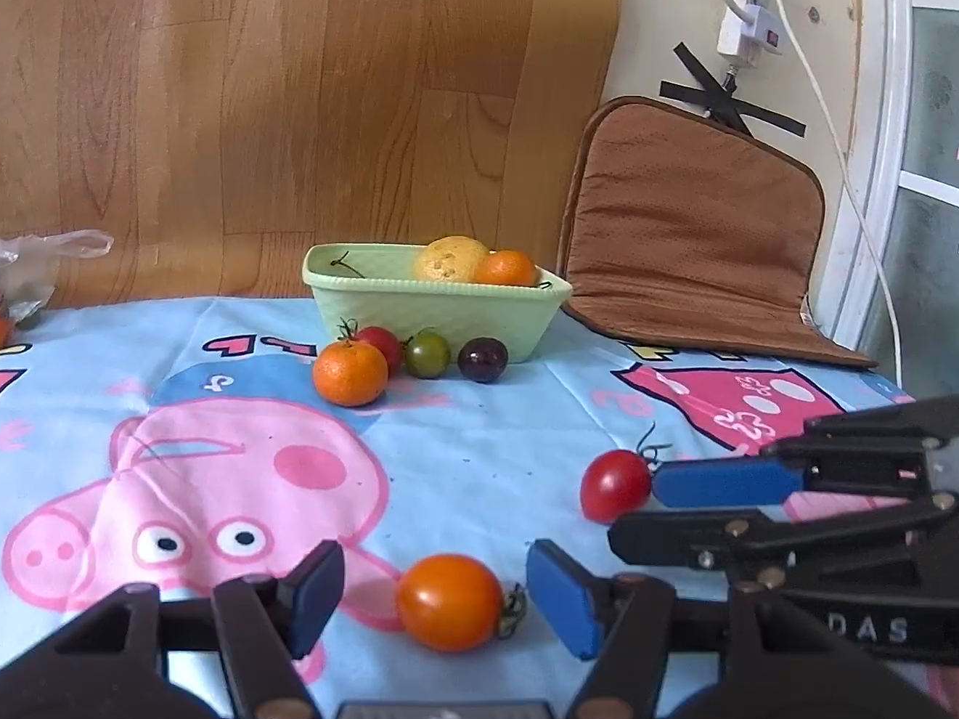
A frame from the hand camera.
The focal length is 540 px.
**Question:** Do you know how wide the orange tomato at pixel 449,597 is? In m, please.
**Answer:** ~0.029 m

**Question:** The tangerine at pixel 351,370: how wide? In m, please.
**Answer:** ~0.038 m

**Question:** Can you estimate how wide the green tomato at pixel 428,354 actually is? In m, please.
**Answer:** ~0.026 m

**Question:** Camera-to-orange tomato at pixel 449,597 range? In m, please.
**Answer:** ~0.138 m

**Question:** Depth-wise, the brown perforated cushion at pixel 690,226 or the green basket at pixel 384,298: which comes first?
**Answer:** the green basket

